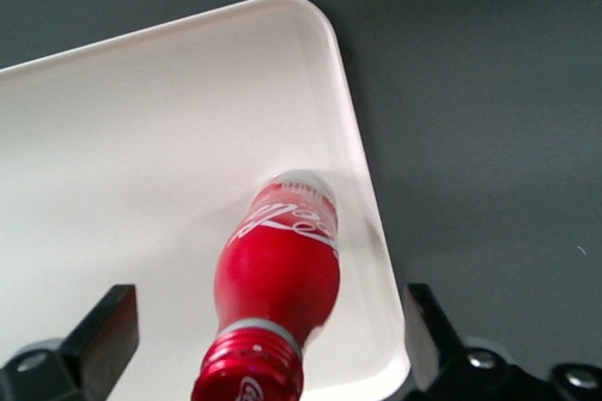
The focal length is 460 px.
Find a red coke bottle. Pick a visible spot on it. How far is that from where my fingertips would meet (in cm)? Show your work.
Where the fingertips would meet: at (266, 293), depth ≈ 15.5 cm
Red coke bottle: at (275, 309), depth ≈ 14.2 cm
Forward = object depth − fingertip depth = 14.2 − 15.5 = -1.3 cm
Right of the fingertips ≈ 0.4 cm
Down from the fingertips ≈ 0.1 cm
Distance = √(forward² + right² + down²) = √((-1.3)² + 0.4² + 0.1²) = 1.4 cm
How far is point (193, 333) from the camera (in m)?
0.297
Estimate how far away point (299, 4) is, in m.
0.274
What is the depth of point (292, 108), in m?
0.281
